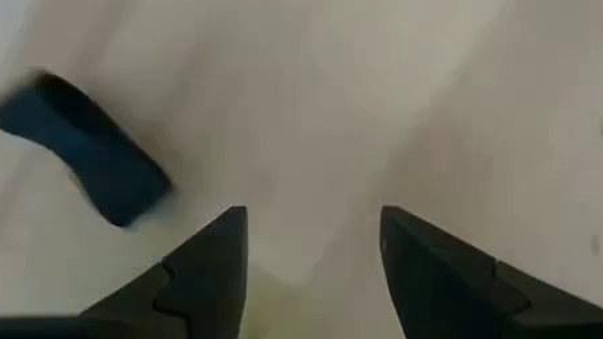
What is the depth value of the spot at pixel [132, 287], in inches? ~2.5 inches.
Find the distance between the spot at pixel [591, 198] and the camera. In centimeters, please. ~14.1 centimeters.
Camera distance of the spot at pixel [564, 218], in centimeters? ~14.2 centimeters.
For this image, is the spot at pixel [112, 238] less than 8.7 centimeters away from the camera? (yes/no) No.
